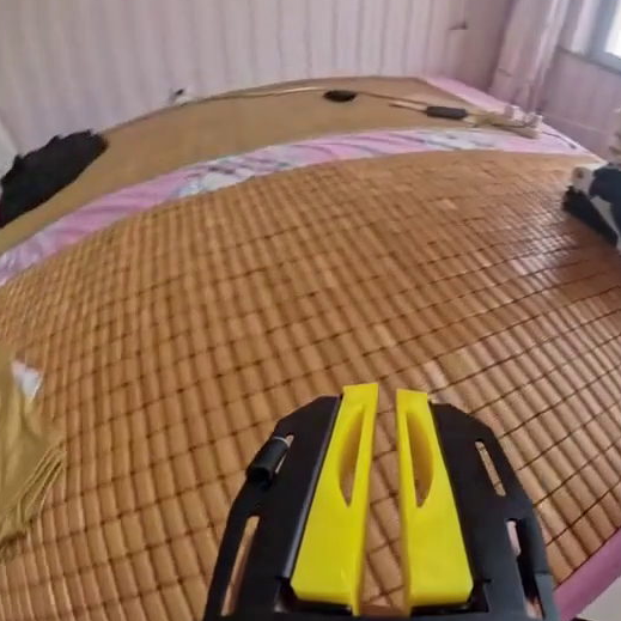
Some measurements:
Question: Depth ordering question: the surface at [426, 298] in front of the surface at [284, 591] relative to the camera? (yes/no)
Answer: No.

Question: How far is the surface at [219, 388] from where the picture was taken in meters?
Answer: Roughly 0.369 m from the viewpoint.

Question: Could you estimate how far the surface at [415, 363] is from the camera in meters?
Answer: It's roughly 0.366 m from the lens.

